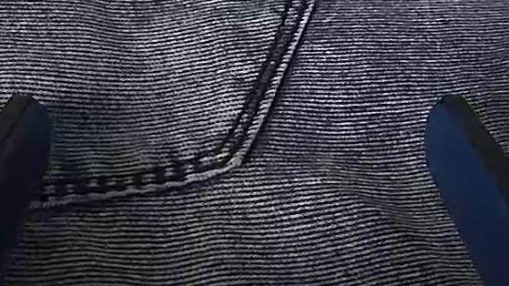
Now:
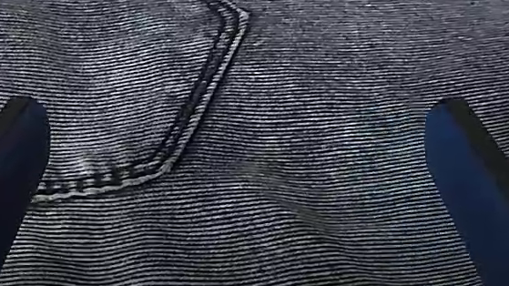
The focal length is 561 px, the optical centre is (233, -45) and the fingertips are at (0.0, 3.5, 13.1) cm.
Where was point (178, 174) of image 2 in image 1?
[249, 168]
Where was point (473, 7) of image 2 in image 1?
out of view
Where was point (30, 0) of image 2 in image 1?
out of view
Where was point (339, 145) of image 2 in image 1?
[417, 131]
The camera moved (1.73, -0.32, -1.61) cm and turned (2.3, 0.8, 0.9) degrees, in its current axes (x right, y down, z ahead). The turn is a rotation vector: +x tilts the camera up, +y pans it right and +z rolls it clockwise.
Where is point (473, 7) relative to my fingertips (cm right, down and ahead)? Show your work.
Same point in image 1: out of view, so can't triangulate
Estimated depth ≈ 19.6 cm
Right of the camera ≈ 9.0 cm
Down from the camera ≈ 2.0 cm
Offset = (right, down, depth) − fingertips = (9.0, 2.0, 19.6) − (0.0, 3.5, 13.1) = (9.0, -1.5, 6.5) cm
Between the fingers? no
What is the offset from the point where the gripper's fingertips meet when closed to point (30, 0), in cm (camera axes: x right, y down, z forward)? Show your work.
Same point in image 1: out of view, so can't triangulate
Estimated depth ≈ 16.2 cm
Right of the camera ≈ -6.2 cm
Down from the camera ≈ 1.4 cm
Offset = (right, down, depth) − fingertips = (-6.2, 1.4, 16.2) − (0.0, 3.5, 13.1) = (-6.2, -2.1, 3.1) cm
Between the fingers? no
